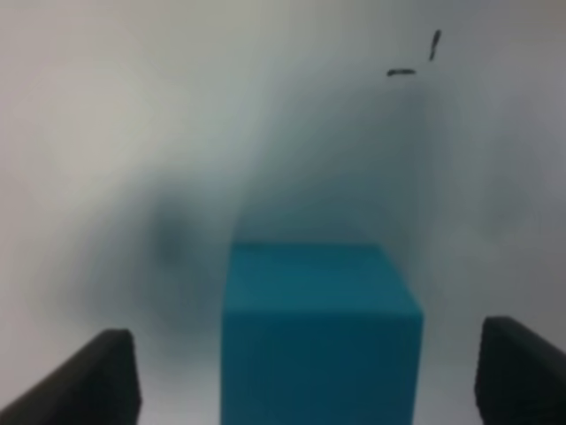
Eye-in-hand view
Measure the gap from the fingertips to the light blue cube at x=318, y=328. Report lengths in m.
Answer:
About 0.016 m.
